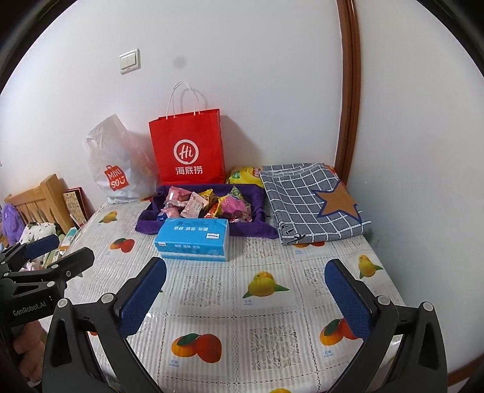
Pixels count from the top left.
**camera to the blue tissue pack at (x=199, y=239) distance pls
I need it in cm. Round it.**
Looks like 37 centimeters.

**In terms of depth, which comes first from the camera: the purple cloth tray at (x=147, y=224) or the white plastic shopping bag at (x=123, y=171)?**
The purple cloth tray, I think.

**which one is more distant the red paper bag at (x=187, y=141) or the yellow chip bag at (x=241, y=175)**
It would be the yellow chip bag.

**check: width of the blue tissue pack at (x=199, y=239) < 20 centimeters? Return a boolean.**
true

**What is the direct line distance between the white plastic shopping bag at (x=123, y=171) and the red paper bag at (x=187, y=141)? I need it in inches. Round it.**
The distance is about 10 inches.

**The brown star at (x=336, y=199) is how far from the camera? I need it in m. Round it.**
Looks like 0.51 meters.

